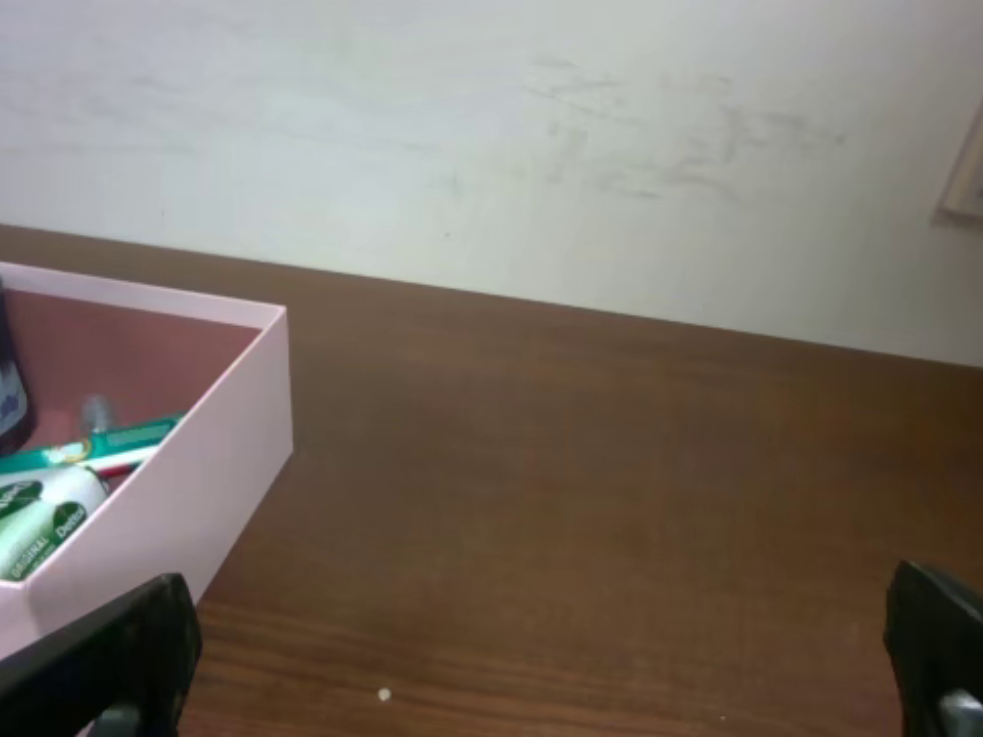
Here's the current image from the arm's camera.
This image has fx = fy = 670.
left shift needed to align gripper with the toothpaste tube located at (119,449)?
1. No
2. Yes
2. Yes
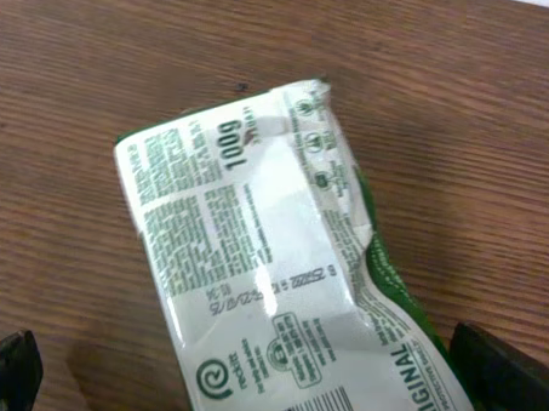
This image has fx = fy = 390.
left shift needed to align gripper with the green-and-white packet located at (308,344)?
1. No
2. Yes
1. No
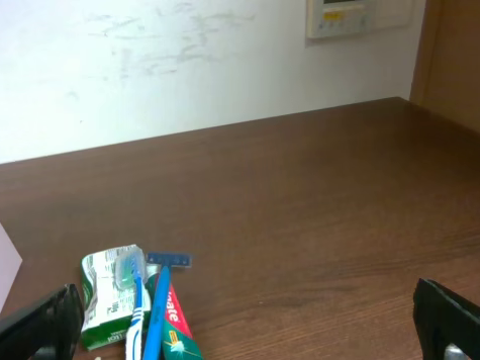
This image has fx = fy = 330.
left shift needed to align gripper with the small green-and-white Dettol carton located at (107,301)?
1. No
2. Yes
2. Yes
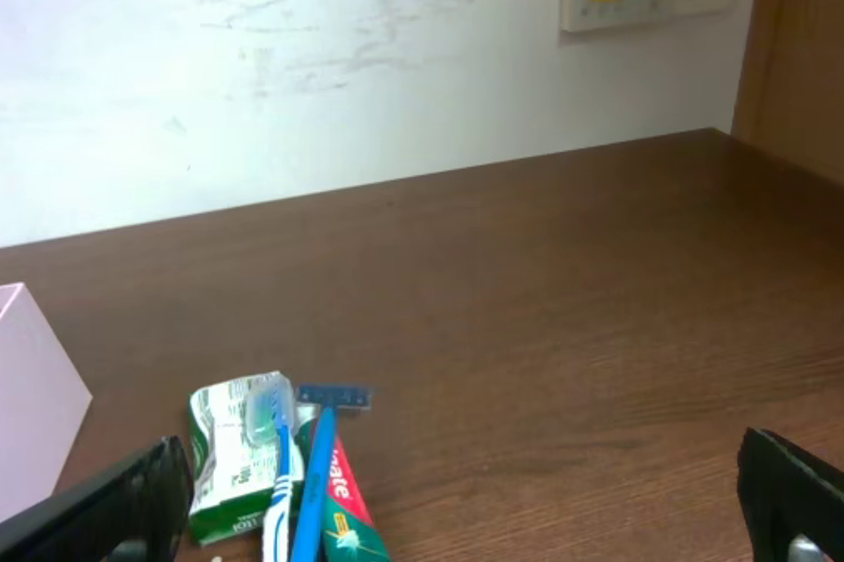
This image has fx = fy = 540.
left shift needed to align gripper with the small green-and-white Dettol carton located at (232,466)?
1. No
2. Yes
2. Yes
